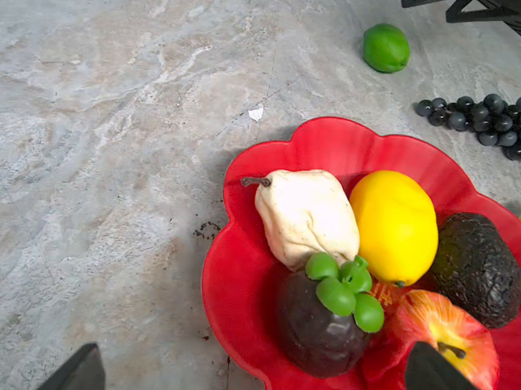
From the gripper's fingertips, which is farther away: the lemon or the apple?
the lemon
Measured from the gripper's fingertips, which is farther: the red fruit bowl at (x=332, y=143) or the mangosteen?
the red fruit bowl
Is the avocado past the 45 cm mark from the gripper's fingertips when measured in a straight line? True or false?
false
